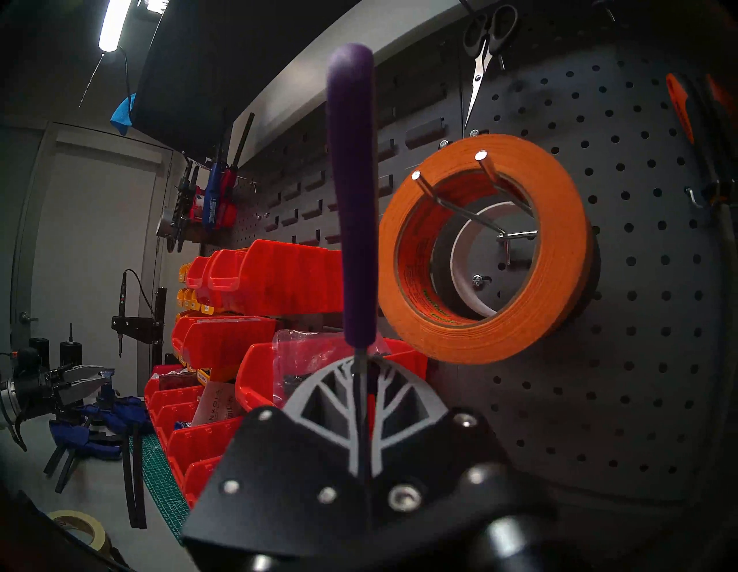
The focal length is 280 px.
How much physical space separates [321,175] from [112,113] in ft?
8.62

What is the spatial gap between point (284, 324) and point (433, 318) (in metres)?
0.39

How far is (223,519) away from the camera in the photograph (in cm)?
4.6

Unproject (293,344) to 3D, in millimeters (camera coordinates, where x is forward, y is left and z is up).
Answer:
(251, 64, -55)

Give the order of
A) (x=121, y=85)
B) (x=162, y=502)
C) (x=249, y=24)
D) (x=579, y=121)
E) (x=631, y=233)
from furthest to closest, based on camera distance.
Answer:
(x=121, y=85) > (x=249, y=24) > (x=162, y=502) > (x=579, y=121) > (x=631, y=233)

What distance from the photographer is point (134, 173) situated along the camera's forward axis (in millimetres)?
1942

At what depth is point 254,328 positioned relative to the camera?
18.52 inches

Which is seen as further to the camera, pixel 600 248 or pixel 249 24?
pixel 249 24

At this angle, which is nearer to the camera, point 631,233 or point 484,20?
point 631,233

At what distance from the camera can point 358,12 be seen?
2.051 ft

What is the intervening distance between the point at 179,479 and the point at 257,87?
2.805ft

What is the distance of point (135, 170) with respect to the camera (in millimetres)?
1947

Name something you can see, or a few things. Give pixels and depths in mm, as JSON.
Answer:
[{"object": "hook", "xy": [483, 157], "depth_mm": 114}]

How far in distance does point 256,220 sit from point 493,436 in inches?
25.81

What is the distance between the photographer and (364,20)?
60.6cm

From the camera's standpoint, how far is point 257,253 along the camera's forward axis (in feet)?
0.86

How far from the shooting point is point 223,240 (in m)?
0.79

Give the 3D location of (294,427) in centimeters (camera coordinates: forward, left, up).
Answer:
(7.4, 1.9, -3.9)
